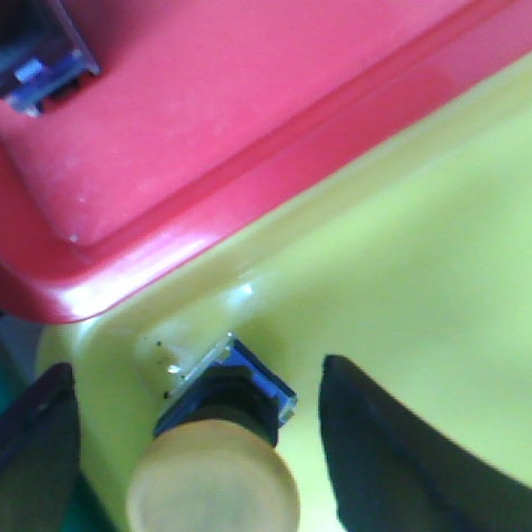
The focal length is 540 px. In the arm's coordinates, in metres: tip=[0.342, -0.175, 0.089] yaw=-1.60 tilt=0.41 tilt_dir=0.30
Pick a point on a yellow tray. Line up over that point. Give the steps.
Yellow tray: pixel (409, 266)
Going straight down, the gripper lands at: (229, 365)
Error right in the picture ≈ 0.057 m
Error up in the picture ≈ 0.029 m
Picture right, in the arm's axes = (cos(yaw), sin(yaw)) = (cos(-1.60), sin(-1.60)) = (-0.029, -1.000)
Picture up, in the arm's axes = (-sin(yaw), cos(yaw)) = (1.000, -0.029)
Move = error right × picture right + error up × picture up = 0.057 × (-0.029, -1.000) + 0.029 × (1.000, -0.029) = (0.027, -0.058) m
New position = tip + move = (0.342, -0.175) + (0.027, -0.058) = (0.369, -0.233) m
Length of the move = √(0.027² + (-0.058)²) = 0.064 m
Lined up to begin with (within 0.02 m)? 0.064 ≥ 0.02, so no
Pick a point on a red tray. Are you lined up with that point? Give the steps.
Red tray: pixel (226, 104)
Going straight down, the gripper lands at: (229, 365)
Error right in the picture ≈ -0.001 m
Error up in the picture ≈ 0.085 m
Picture right, in the arm's axes = (cos(yaw), sin(yaw)) = (cos(-1.60), sin(-1.60)) = (-0.029, -1.000)
Picture up, in the arm's axes = (-sin(yaw), cos(yaw)) = (1.000, -0.029)
Move = error right × picture right + error up × picture up = -0.001 × (-0.029, -1.000) + 0.085 × (1.000, -0.029) = (0.085, -0.001) m
New position = tip + move = (0.342, -0.175) + (0.085, -0.001) = (0.427, -0.176) m
Length of the move = √(0.085² + (-0.001)²) = 0.085 m
Lined up (within 0.02 m)? 0.085 ≥ 0.02, so no
